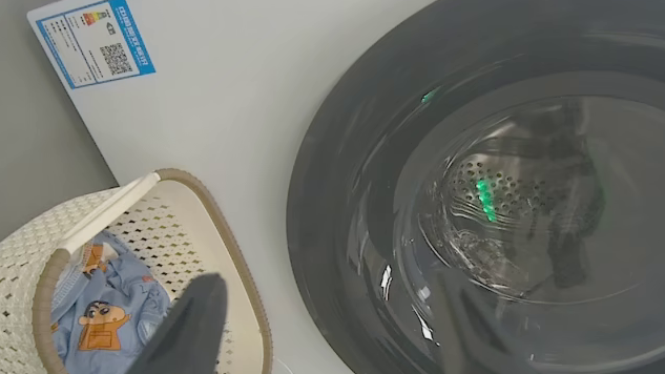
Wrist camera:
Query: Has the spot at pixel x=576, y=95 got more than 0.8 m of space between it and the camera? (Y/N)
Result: N
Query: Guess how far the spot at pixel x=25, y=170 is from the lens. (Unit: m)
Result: ~0.479 m
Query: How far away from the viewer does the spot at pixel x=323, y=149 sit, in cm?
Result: ~41.3 cm
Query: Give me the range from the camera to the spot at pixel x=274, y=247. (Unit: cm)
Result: ~53.1 cm
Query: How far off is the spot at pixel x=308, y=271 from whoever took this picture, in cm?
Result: ~48.1 cm
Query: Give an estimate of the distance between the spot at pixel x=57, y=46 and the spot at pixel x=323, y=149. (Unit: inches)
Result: ~10.7 in
